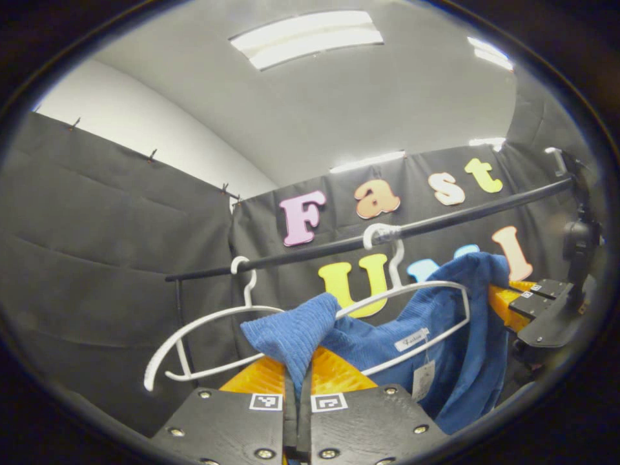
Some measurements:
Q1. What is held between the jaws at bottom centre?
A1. Part of a blue garment

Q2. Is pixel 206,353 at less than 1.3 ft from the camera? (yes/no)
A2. No

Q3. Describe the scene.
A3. A gripper with orange fingers pinches part of a blue garment near white hangers on a dark rack. A second orange-fingered gripper is at the right, also by the garment. Colourful letters decorate a black curtain behind, under a ceiling with bright lights.

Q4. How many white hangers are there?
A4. There are two white hangers.

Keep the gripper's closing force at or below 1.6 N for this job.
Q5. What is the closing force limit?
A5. The closing force limit is 1.6 N.

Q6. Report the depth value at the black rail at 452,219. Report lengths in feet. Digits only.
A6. 0.8

